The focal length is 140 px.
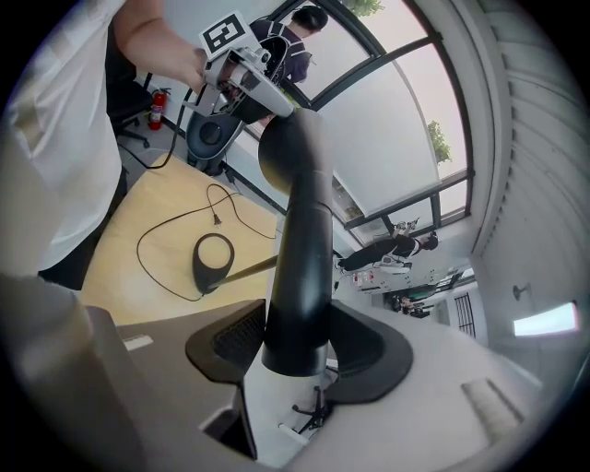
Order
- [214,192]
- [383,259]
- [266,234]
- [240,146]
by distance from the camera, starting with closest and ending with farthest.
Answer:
[214,192]
[266,234]
[240,146]
[383,259]

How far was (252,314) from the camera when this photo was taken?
0.07 meters

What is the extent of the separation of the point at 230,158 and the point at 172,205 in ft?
4.04

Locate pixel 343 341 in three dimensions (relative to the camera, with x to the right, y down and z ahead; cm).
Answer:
(2.5, 6.0, 6.3)

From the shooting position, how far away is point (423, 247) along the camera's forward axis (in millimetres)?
1520

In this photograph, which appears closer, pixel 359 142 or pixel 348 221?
pixel 359 142

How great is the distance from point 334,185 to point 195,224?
1.79 m

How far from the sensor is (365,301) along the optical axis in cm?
285.5

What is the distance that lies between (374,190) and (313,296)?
207.1cm

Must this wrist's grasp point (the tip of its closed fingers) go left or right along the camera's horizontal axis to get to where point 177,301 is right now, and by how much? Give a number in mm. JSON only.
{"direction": "left", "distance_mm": 351}

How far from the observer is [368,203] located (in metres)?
1.93

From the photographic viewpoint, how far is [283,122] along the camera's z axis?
0.16 meters

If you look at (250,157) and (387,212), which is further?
(387,212)

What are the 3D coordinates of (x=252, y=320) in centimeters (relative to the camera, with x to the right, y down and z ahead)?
(-2.4, 4.7, 6.6)

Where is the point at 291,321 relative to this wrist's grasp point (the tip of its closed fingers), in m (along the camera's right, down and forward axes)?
(0.004, -0.003, -0.036)

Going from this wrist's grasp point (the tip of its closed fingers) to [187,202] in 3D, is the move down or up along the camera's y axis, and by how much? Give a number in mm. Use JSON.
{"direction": "up", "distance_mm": 166}

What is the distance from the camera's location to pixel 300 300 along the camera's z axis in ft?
0.24

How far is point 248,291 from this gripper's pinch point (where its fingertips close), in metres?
0.46

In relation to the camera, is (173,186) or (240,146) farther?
(240,146)

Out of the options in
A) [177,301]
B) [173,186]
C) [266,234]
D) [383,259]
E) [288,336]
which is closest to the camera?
[288,336]

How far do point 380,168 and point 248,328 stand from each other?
1960 millimetres

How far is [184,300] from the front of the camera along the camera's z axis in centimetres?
32.9

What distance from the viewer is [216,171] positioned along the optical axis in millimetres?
1283

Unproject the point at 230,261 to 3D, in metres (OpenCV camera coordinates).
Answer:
(-0.243, 0.104, 0.475)

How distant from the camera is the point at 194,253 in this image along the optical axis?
390 millimetres

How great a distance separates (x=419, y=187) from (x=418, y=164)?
0.37m

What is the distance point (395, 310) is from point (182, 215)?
17.690 ft
